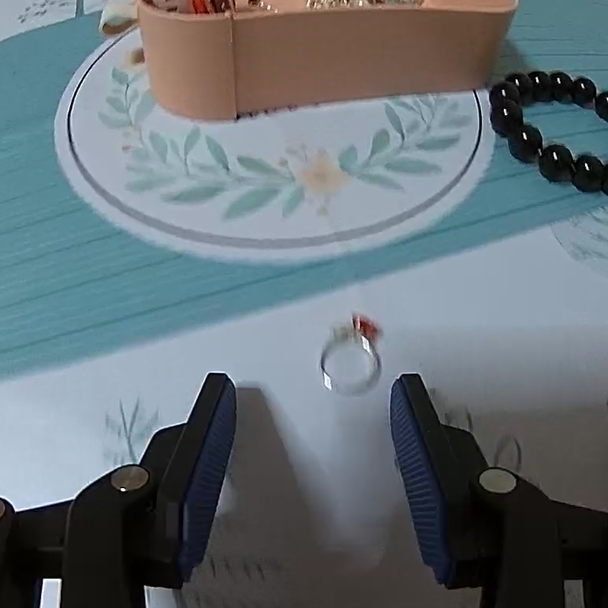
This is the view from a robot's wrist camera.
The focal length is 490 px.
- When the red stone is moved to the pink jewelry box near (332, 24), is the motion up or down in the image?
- up
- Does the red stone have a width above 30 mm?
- no
